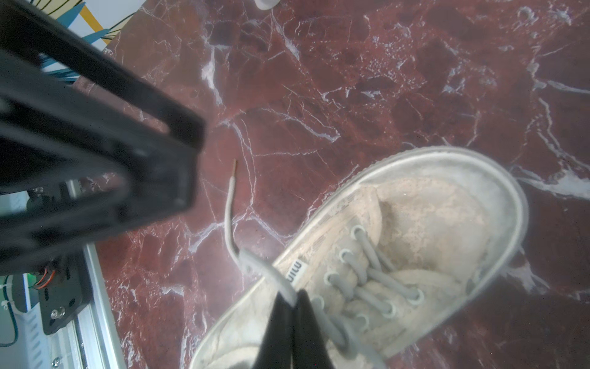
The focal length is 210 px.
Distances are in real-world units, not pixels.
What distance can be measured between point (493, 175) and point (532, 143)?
0.258 feet

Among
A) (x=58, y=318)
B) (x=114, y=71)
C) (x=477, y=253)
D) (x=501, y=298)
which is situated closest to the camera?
(x=114, y=71)

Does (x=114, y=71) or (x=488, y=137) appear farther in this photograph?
(x=488, y=137)

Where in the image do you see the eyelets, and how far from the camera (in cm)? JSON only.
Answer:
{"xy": [346, 255], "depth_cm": 12.4}

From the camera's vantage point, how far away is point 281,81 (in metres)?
0.23

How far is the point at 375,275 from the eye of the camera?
0.12 meters

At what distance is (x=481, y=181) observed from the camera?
11.1 cm

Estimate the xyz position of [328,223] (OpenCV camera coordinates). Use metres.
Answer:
(0.026, 0.026, 0.138)

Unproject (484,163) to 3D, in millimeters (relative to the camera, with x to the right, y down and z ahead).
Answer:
(108, -10, 115)

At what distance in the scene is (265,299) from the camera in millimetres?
127

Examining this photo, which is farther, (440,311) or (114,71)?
(440,311)

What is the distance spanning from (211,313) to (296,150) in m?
0.17

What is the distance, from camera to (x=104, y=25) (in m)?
0.39

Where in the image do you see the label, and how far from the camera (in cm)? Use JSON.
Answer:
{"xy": [298, 271], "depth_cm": 12.7}

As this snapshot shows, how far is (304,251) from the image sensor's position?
13.5 cm

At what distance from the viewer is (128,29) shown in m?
0.35

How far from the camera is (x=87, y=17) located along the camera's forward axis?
1.210 feet

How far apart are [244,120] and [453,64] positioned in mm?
201

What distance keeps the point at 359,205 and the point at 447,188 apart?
4.9 centimetres
